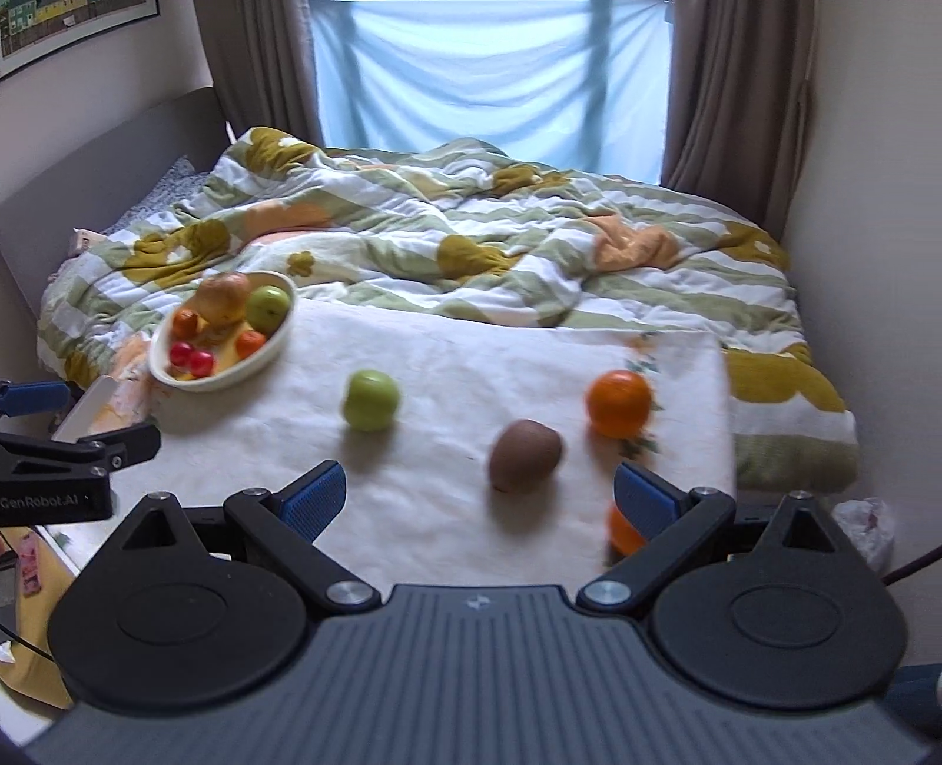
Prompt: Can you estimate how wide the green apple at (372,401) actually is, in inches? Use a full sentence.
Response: The green apple at (372,401) is roughly 1.8 in across.

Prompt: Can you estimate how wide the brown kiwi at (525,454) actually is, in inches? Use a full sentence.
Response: The brown kiwi at (525,454) is roughly 1.9 in across.

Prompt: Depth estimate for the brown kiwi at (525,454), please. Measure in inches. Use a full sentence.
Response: The camera sees the brown kiwi at (525,454) at a depth of 12.0 in.

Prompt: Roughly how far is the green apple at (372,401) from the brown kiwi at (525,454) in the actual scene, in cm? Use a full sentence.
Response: The distance from the green apple at (372,401) to the brown kiwi at (525,454) is 12.7 cm.

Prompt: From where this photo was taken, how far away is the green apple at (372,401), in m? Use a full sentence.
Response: The camera is separated from the green apple at (372,401) by 0.342 m.

